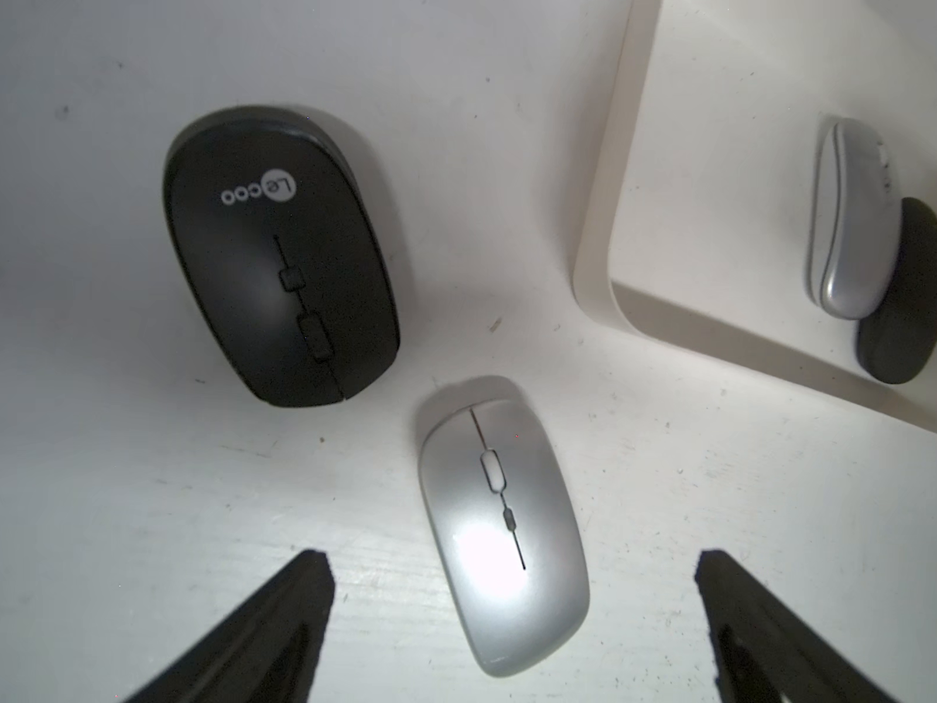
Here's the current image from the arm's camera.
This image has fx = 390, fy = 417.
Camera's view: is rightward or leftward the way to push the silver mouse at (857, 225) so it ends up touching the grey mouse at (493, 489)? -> leftward
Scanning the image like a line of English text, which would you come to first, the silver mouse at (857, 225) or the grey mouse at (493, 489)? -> the grey mouse
